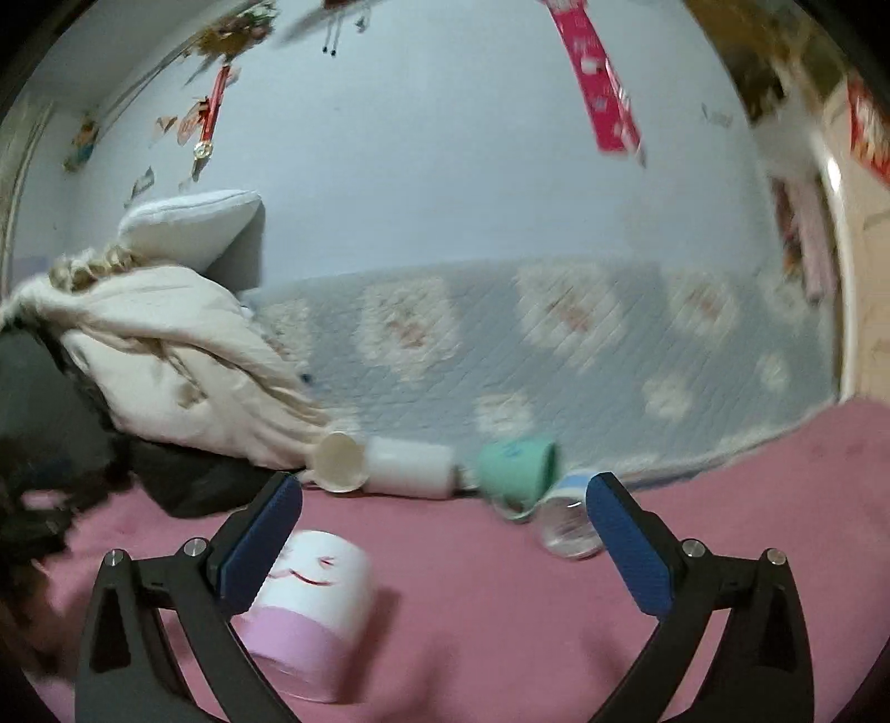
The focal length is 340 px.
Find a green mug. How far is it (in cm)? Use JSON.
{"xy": [514, 473], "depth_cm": 38.4}
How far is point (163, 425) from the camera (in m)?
0.309
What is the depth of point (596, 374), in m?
0.527
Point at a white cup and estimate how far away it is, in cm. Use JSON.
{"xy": [403, 468], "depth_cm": 41.7}
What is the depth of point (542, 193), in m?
0.620
